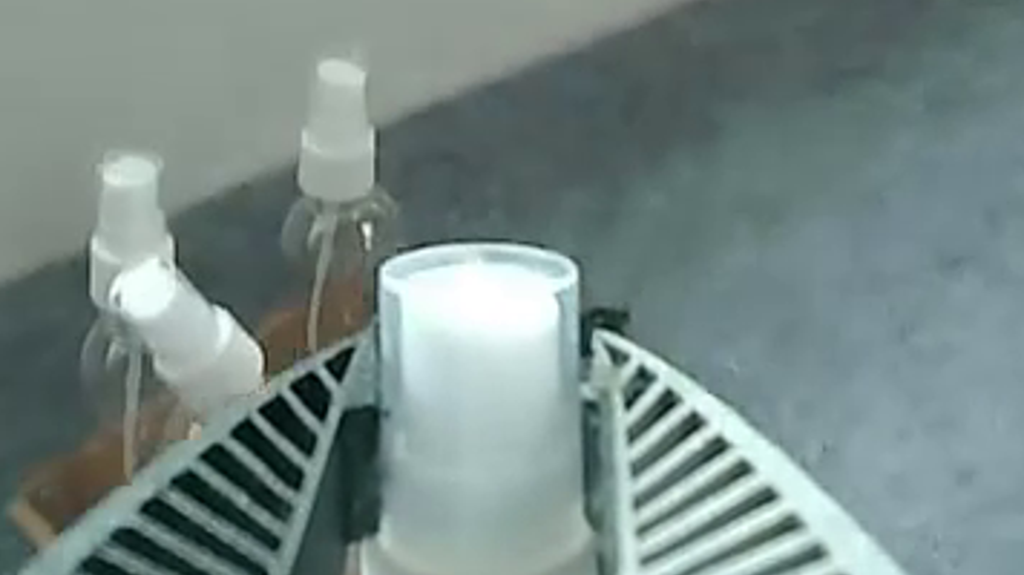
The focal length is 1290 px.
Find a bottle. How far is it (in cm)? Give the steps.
Location: (343, 222)
Edges: (292, 210), (397, 231)
Size in the image = √((397 − 292)² + (231 − 210)²) = 107 px
Actual size ≈ 3.4 cm
Depth = focal length × actual size ÷ size in the image = 1290 × 3.4 ÷ 107 = 41.0 cm
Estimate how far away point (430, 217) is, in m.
0.541
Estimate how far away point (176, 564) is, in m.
0.101
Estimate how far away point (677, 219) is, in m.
0.528
